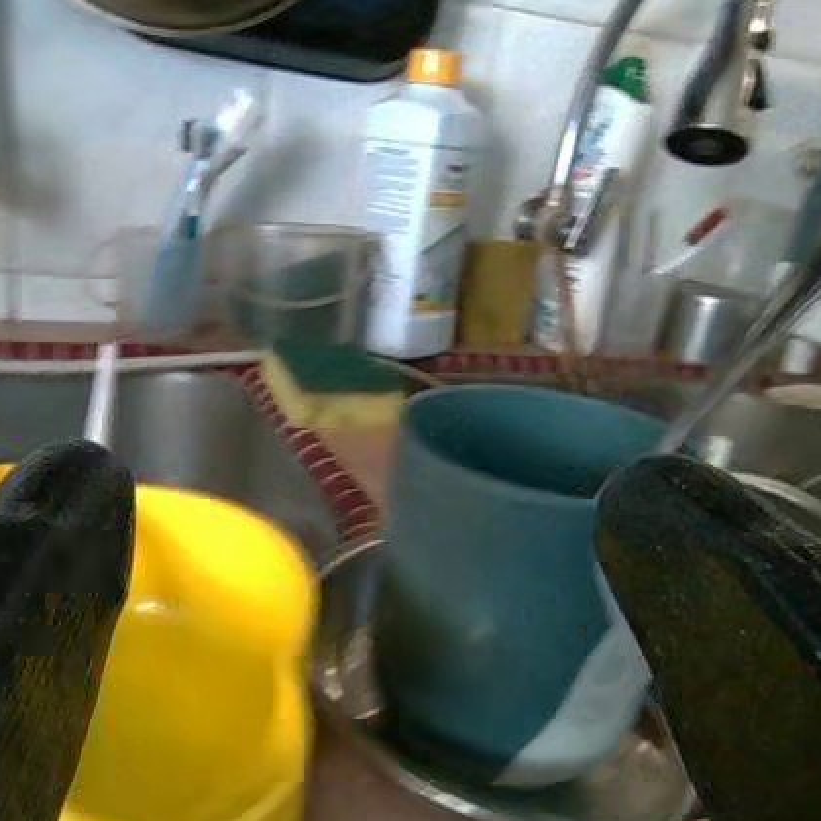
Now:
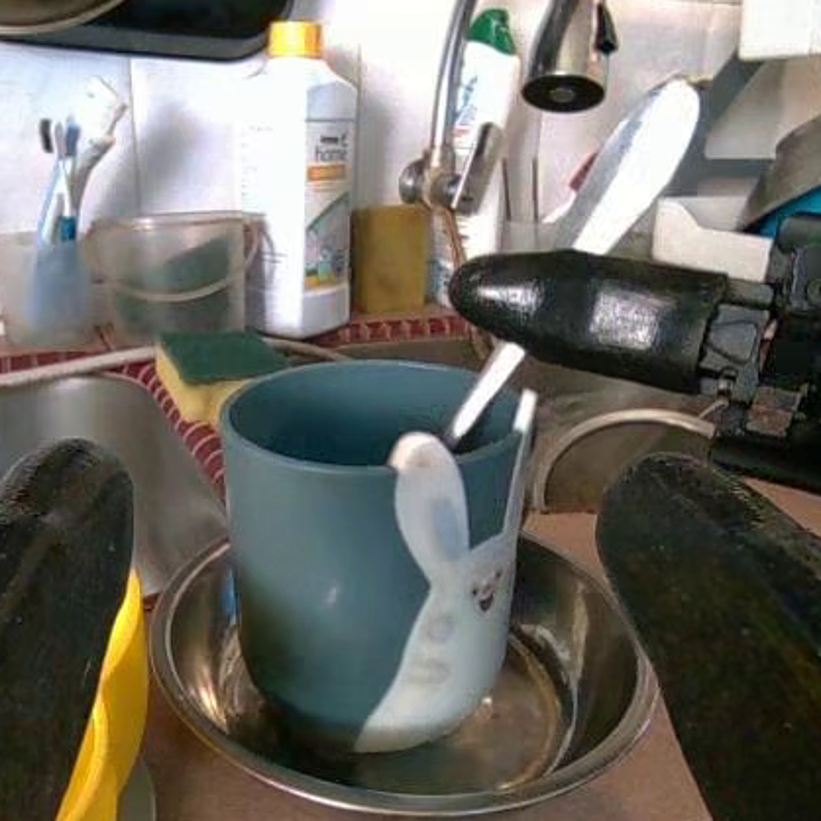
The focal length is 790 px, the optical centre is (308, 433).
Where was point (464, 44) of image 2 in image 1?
[596, 88]
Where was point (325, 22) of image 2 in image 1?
[462, 53]
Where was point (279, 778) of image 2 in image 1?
[424, 784]
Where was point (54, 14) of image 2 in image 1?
[208, 21]
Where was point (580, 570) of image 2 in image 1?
hidden
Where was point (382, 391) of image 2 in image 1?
[532, 417]
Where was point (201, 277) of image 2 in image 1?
[315, 289]
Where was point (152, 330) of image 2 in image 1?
[262, 335]
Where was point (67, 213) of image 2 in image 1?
[194, 212]
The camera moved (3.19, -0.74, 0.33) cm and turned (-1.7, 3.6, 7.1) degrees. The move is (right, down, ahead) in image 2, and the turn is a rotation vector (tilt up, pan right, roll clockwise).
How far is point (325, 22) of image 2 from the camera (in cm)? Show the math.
Same point in image 1: (462, 53)
Lens distortion: small
Without the rotation = (462, 53) rotated by (1.7, -3.6, -7.1) degrees = (363, 14)
Parallax in x = 363 - 325 = 38 px
Pixels from centre = 363 - 308 = 55 px
Depth = (focal length · move right - pixels from centre · move ahead) / parallax = (790 · 3.19 - 55 · 0.33) / 38 = (2520.1 - 18.15) / 38 = 2501.95 / 38 = 65.8 cm
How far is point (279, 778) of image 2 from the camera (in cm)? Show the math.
Same point in image 1: (424, 784)
Lens distortion: small
Without the rotation = (424, 784) rotated by (1.7, -3.6, -7.1) degrees = (413, 740)
Parallax in x = 413 - 279 = 134 px
Pixels from centre = 413 - 308 = 105 px
Depth = (focal length · move right - pixels from centre · move ahead) / parallax = (790 · 3.19 - 105 · 0.33) / 134 = (2520.1 - 34.65) / 134 = 2485.45 / 134 = 18.5 cm
